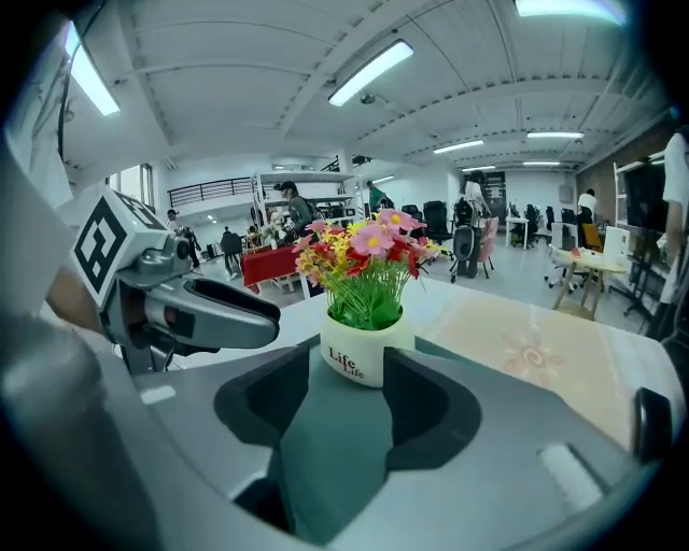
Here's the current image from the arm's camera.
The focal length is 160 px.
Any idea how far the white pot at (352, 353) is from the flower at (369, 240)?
approx. 12.2 centimeters
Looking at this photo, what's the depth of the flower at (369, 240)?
approx. 12.9 centimeters
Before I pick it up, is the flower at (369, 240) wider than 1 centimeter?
yes
